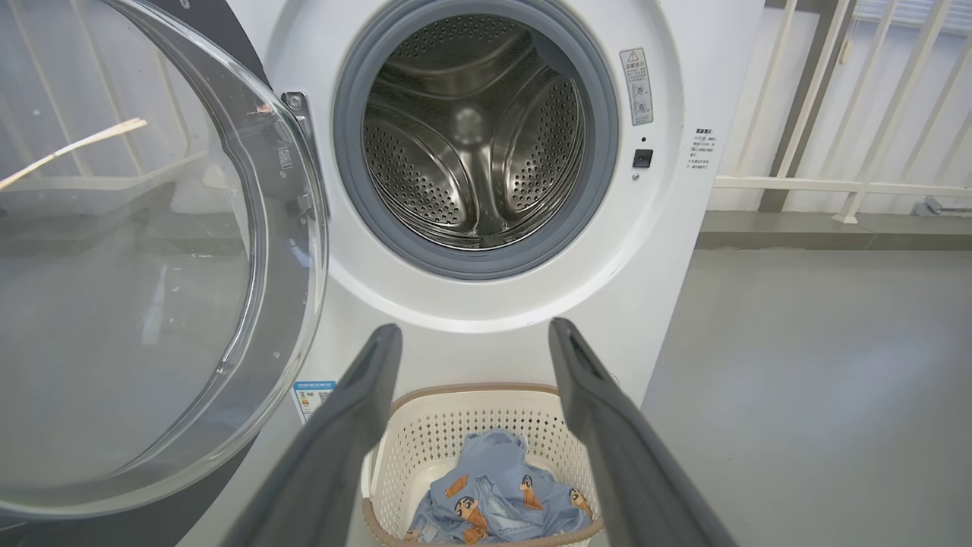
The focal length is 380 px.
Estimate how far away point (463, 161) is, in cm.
73.2
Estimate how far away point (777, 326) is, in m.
0.92
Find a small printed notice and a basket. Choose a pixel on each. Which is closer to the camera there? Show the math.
Small printed notice: pixel (703, 139), depth ~ 42.4 cm
Basket: pixel (446, 412), depth ~ 55.4 cm
Depths: 42.4 < 55.4
Closer to the camera: small printed notice
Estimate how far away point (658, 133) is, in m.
0.43
